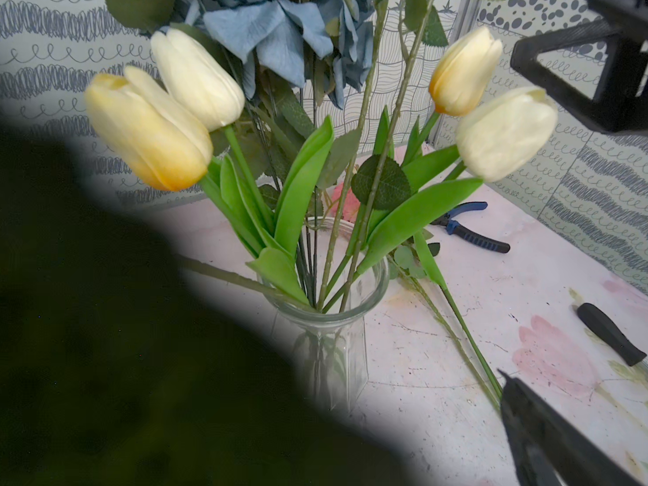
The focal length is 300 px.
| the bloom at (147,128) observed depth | 0.105 meters. |
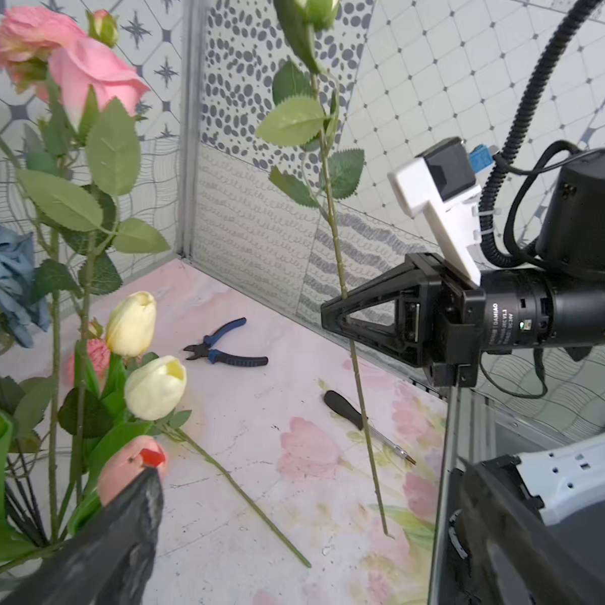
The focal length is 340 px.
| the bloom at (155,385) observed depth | 0.222 meters. |
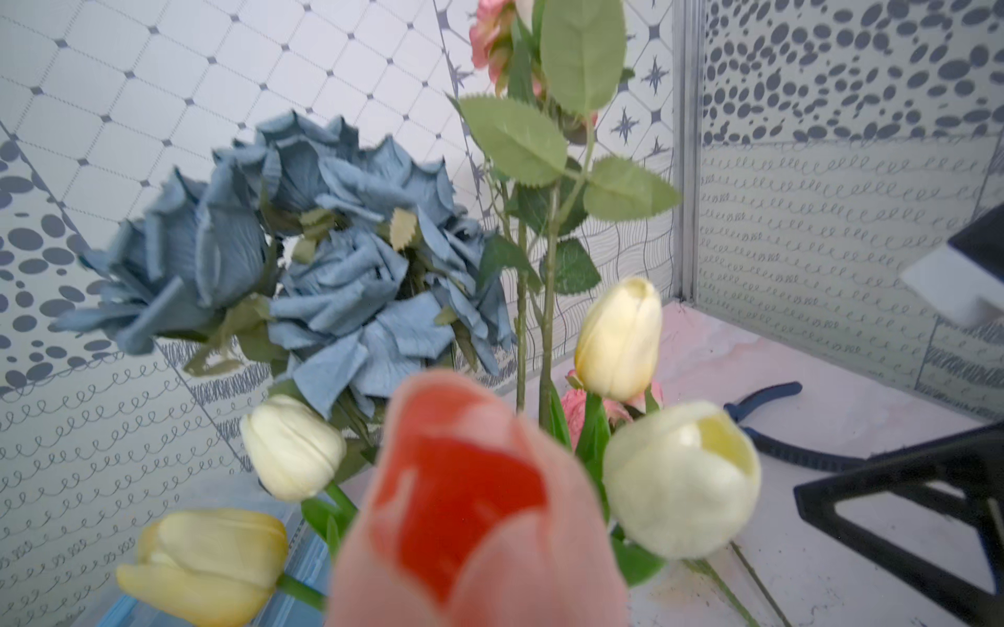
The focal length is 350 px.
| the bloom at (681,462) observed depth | 0.088 meters. |
